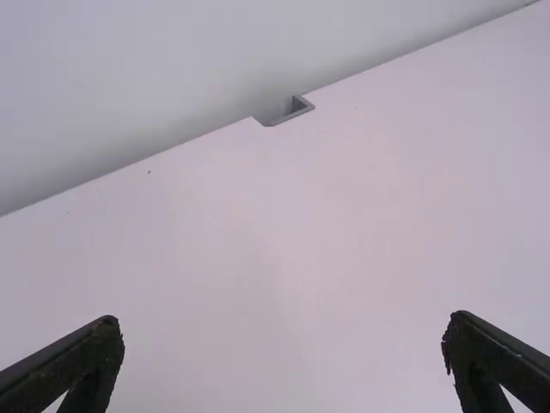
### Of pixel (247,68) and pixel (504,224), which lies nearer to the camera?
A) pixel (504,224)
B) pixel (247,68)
A

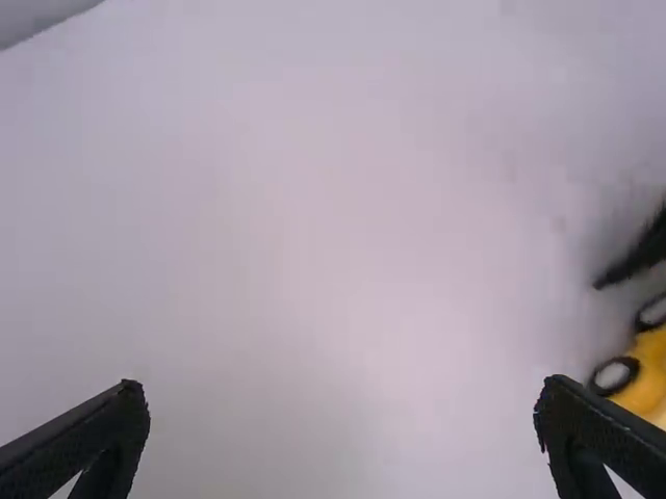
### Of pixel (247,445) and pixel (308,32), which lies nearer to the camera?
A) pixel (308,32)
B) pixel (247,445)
B

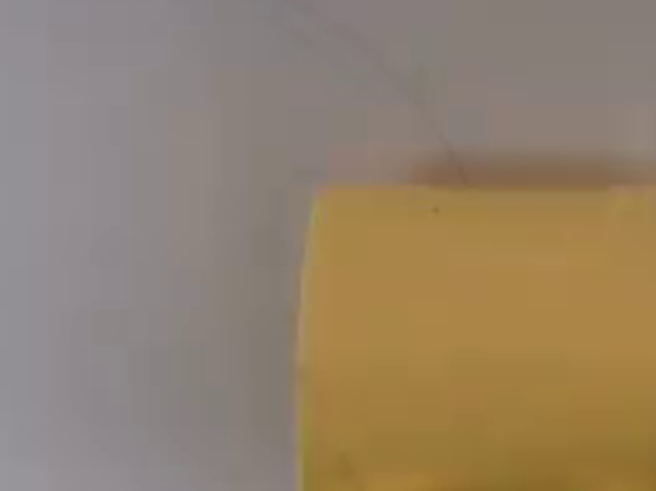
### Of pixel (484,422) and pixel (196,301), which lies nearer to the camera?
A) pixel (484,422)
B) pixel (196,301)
A

